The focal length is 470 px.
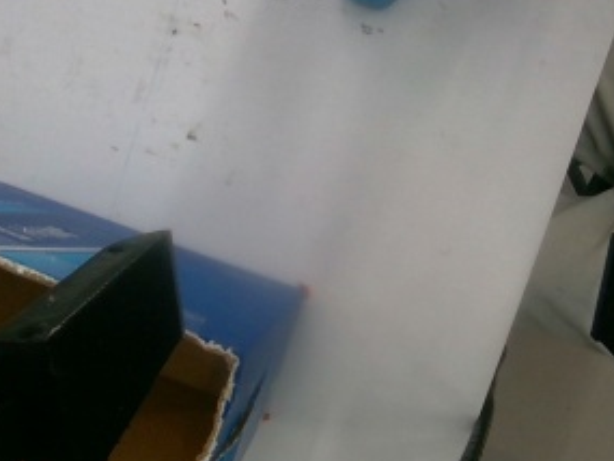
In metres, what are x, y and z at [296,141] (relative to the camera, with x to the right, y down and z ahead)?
(-0.007, -0.063, 0.332)

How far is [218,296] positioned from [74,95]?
8.30 inches

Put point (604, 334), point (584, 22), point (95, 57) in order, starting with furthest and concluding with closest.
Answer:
point (95, 57) > point (584, 22) > point (604, 334)

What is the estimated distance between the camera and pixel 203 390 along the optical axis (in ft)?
1.11

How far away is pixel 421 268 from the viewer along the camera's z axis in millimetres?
322

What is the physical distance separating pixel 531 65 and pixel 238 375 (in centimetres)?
28.1

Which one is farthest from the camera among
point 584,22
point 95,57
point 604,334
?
point 95,57

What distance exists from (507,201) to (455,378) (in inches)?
5.07

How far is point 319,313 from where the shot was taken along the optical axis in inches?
13.05

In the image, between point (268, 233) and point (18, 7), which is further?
point (18, 7)

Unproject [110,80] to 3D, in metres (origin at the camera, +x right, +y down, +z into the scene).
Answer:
(-0.141, -0.108, 0.348)

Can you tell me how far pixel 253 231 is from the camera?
336mm

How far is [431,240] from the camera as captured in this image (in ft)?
1.05

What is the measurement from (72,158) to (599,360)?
0.99 metres

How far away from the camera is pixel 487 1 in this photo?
315mm

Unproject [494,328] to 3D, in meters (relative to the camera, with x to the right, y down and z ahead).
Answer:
(0.131, 0.069, 0.317)

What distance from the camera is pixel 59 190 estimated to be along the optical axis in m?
0.35

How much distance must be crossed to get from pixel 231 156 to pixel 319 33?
0.11 metres

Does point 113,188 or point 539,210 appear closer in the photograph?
point 539,210

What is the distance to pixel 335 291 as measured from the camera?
12.99 inches

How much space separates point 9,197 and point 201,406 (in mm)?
183

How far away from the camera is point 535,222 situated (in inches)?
12.30

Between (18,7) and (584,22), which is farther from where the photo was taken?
(18,7)
